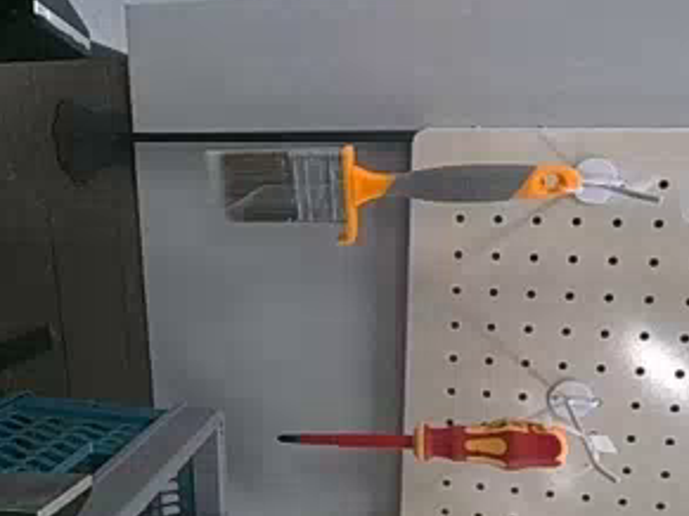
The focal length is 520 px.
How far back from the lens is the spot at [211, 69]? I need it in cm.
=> 45.0 cm
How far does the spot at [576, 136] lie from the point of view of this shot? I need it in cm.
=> 37.8 cm
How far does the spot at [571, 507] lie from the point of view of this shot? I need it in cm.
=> 42.5 cm
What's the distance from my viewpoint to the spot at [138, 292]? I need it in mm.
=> 494 mm
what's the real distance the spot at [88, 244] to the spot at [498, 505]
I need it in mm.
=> 412 mm
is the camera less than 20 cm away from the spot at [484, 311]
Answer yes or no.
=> no
